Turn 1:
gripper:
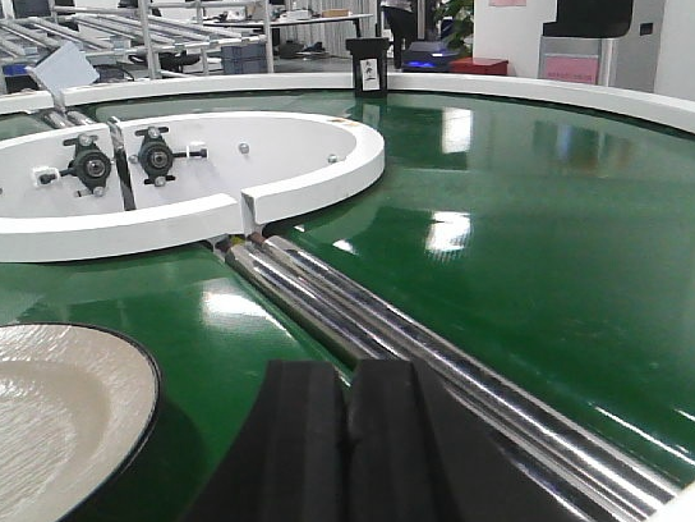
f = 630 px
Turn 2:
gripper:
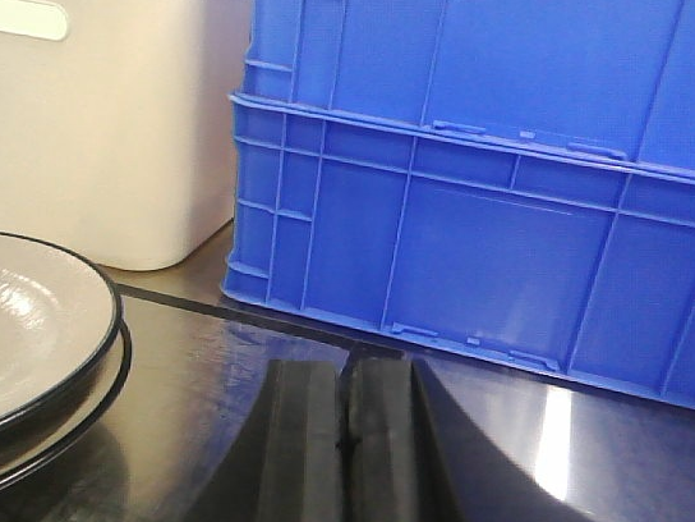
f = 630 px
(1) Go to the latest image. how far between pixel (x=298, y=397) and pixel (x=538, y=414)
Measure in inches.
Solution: roughly 14.4 inches
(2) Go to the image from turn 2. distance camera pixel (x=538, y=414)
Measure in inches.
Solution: roughly 16.9 inches
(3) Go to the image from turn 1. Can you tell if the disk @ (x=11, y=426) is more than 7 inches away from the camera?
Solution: yes
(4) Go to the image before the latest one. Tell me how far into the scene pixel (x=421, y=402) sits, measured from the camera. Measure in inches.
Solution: roughly 4.0 inches
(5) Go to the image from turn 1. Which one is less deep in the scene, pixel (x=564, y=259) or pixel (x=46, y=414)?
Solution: pixel (x=46, y=414)
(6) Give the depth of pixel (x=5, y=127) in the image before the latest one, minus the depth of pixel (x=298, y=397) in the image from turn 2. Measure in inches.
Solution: 47.4 inches
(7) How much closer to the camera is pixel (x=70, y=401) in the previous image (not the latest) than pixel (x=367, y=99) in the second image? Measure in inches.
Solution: 3.0 inches
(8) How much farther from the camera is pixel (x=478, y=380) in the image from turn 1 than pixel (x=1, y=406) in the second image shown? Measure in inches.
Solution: 5.9 inches
